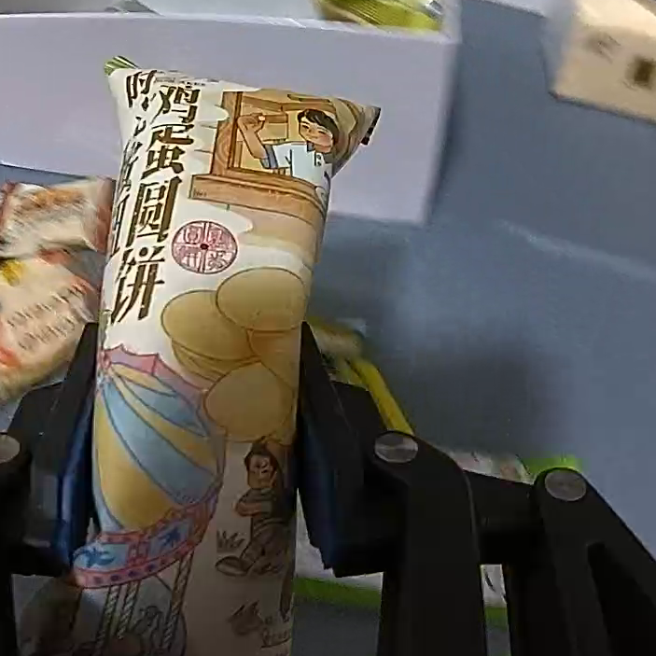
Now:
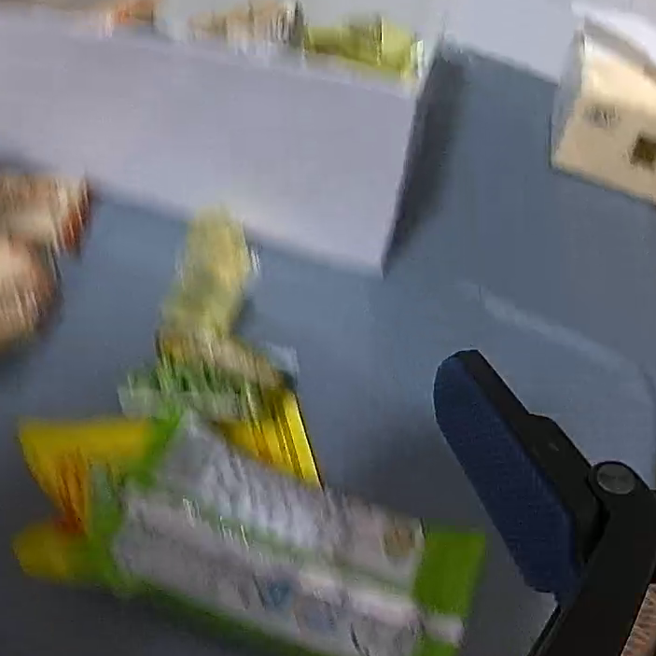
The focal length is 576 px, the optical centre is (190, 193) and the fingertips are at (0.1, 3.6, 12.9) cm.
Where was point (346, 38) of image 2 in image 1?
out of view
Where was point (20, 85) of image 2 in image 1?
[22, 90]
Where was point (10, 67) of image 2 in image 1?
[8, 72]
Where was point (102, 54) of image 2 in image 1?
[104, 45]
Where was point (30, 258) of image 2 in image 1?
[67, 267]
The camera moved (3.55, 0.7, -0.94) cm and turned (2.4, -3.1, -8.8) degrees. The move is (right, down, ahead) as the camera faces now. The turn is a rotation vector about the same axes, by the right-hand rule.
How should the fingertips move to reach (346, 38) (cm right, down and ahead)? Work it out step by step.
Same point in image 1: out of view, so can't triangulate
Depth ≈ 30.5 cm
Right of the camera ≈ 8.7 cm
Down from the camera ≈ -8.6 cm
Offset = (right, down, depth) - fingertips = (8.7, -8.6, 30.5) - (0.1, 3.6, 12.9) = (8.6, -12.2, 17.6) cm
Would the fingertips close on that exact spot? no
